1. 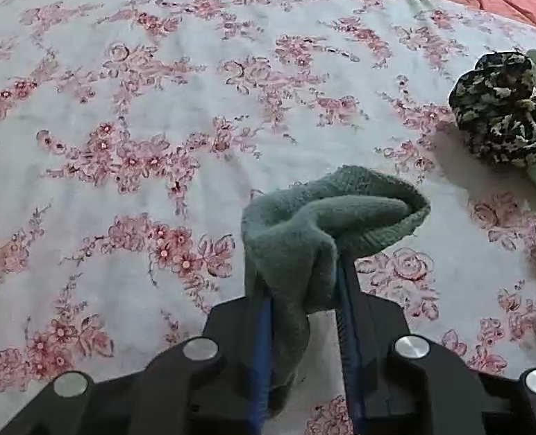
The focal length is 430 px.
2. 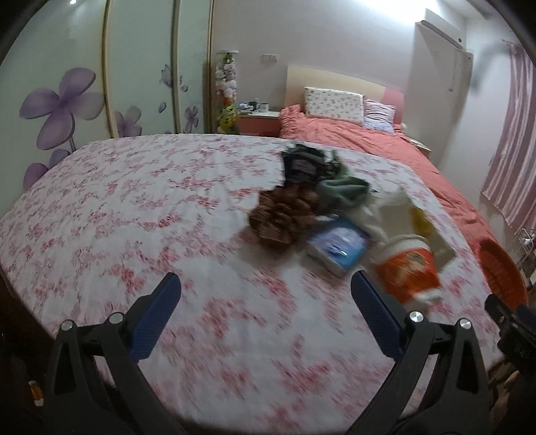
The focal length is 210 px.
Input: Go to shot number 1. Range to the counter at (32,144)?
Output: 19.8 centimetres.
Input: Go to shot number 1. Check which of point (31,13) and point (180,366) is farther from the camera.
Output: Point (31,13).
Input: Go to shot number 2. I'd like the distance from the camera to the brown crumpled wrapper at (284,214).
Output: 23.5 centimetres.
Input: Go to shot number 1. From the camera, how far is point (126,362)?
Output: 14.4 centimetres.
